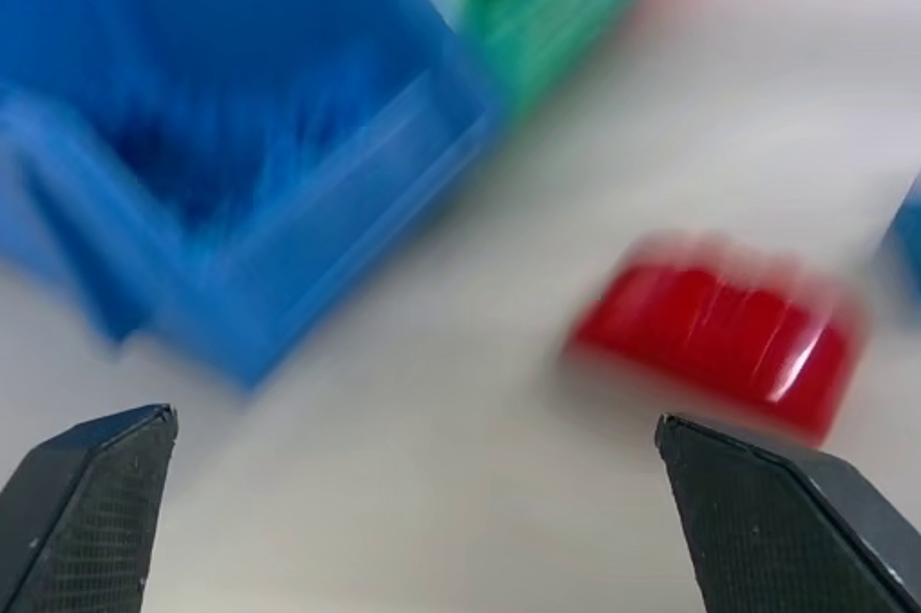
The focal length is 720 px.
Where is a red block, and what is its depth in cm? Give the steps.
Location: (724, 330)
Opposite edges: (611, 283), (851, 373)
Size in the image = √((851 − 611)² + (373 − 283)²) = 256 px
True size ≈ 5.6 cm
Depth = focal length × true size ÷ size in the image = 720 × 5.6 ÷ 256 = 15.7 cm
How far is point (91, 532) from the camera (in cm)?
7.1
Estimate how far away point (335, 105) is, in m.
0.214
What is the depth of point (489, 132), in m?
0.204
